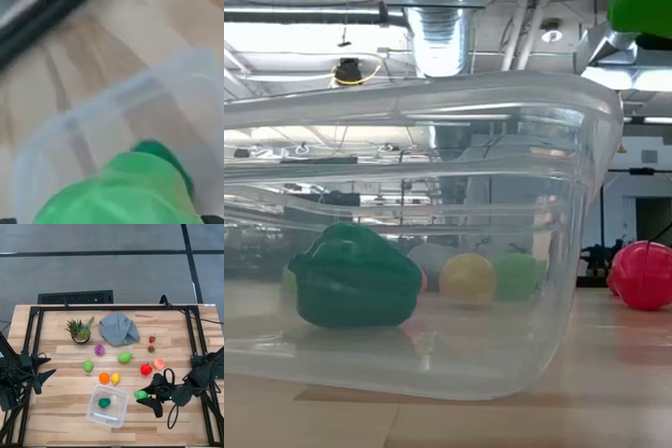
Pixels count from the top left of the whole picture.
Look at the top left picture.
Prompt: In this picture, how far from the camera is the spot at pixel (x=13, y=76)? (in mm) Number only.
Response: 600

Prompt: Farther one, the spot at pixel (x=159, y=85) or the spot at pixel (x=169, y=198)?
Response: spot at pixel (x=159, y=85)

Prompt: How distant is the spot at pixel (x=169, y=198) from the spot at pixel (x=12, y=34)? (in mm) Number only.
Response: 599

